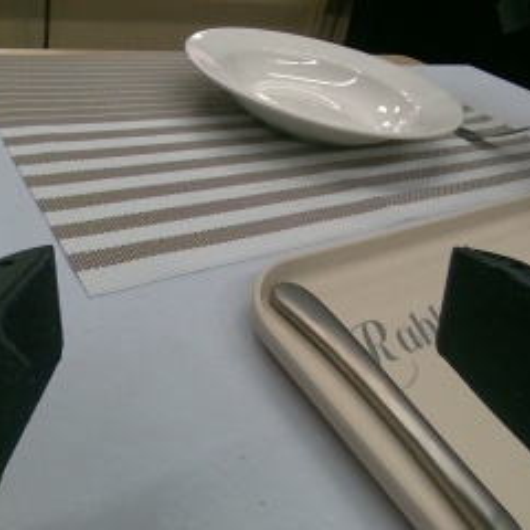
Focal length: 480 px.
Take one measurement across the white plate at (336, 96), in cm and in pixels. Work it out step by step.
Physical size: about 18.9 cm
Opposite edges: (191, 59), (458, 126)
Size in pixels = sqrt((458 - 191)^2 + (126 - 59)^2) = 275 px
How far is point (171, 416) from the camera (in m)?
0.154
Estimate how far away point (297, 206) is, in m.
0.271
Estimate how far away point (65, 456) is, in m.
0.138
